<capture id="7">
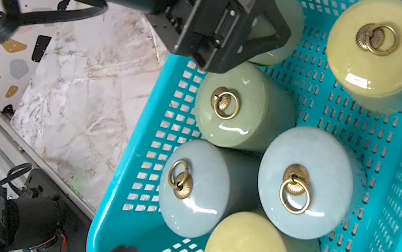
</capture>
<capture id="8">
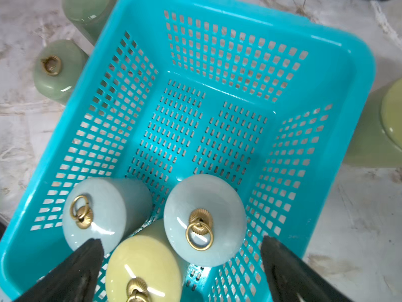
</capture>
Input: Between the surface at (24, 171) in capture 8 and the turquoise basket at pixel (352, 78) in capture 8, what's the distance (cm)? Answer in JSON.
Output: {"estimate_cm": 49.1}
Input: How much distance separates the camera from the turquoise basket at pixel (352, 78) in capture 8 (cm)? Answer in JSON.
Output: {"estimate_cm": 15.4}
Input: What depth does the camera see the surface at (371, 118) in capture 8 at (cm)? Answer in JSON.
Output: {"estimate_cm": 17.9}
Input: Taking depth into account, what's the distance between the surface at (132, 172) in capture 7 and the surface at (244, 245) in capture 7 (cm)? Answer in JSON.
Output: {"estimate_cm": 14.0}
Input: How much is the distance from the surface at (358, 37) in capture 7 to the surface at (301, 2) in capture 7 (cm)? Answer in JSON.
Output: {"estimate_cm": 13.8}
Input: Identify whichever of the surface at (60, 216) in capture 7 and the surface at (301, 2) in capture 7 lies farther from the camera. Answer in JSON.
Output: {"estimate": "surface at (60, 216) in capture 7"}
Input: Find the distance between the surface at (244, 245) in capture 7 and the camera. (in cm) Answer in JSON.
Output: {"estimate_cm": 24.5}
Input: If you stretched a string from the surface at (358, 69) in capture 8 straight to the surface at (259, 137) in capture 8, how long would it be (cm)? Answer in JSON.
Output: {"estimate_cm": 12.0}
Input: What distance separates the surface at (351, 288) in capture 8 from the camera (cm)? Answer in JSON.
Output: {"estimate_cm": 22.7}
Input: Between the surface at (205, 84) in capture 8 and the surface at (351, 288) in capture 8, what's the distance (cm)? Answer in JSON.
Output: {"estimate_cm": 31.3}
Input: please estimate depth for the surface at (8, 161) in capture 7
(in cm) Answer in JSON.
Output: {"estimate_cm": 67.8}
